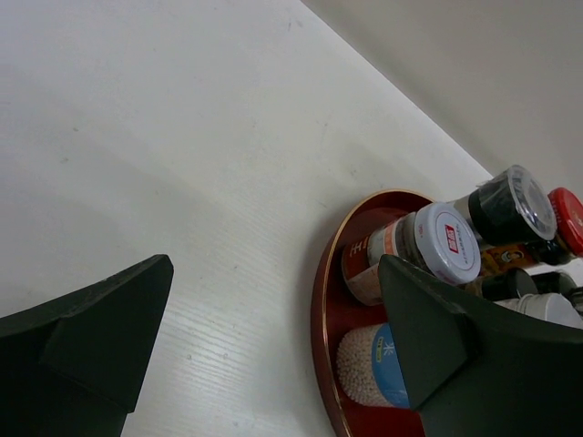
Tell me the distance between the camera and pixel (512,242). Use centimeters. No need to be exact.
around 27 centimeters

Could you estimate how far the white table at (182,137) is from the camera? Use centimeters. No need to be exact.
around 27 centimeters

What's the spatial distance between the white table at (182,137) and pixel (84,215)? Use centimeters. No need to be exact.
around 10 centimeters

How far back from the lens is pixel (84,215)? Use centimeters. No need to be exact.
around 21 centimeters

What's the z-distance of pixel (249,131) from the camera? Use centimeters. No need to be exact.
around 32 centimeters

Could you estimate how far pixel (310,286) is from the camera? Use centimeters. No need to be exact.
around 29 centimeters

Could you figure out which of pixel (475,352) and pixel (268,90) is farther away?
pixel (268,90)

Find the real distance, not the image one, between pixel (268,90) and pixel (249,131). Use centimeters. No need to be exact.
around 6 centimeters

